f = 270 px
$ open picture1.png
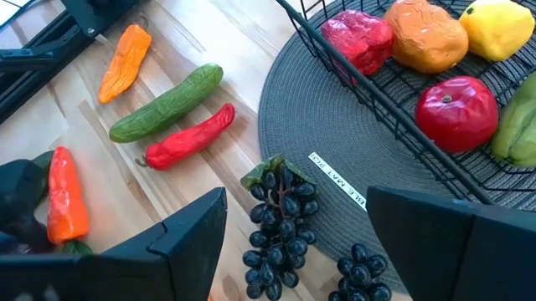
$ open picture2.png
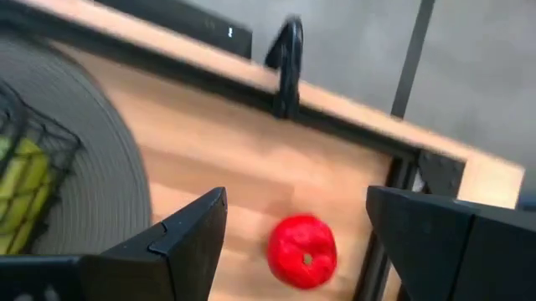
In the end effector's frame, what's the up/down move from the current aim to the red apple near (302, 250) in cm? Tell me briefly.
A correction of 10.5 cm down.
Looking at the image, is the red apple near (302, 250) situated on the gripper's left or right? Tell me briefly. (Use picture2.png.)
Right.
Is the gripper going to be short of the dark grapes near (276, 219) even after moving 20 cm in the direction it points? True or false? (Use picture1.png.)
false
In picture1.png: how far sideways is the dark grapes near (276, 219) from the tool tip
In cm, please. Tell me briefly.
Roughly 0.8 cm left.
